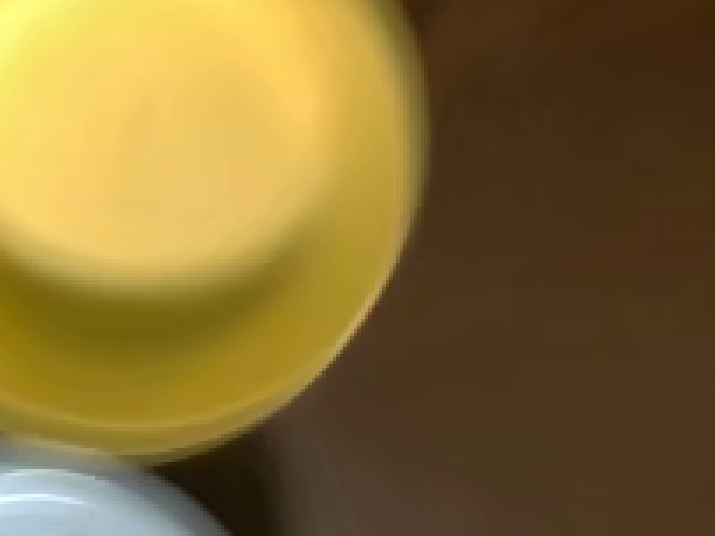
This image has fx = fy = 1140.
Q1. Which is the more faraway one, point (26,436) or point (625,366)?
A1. Point (625,366).

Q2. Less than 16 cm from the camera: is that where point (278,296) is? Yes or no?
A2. No.

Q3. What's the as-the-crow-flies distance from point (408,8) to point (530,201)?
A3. 5.5 cm.

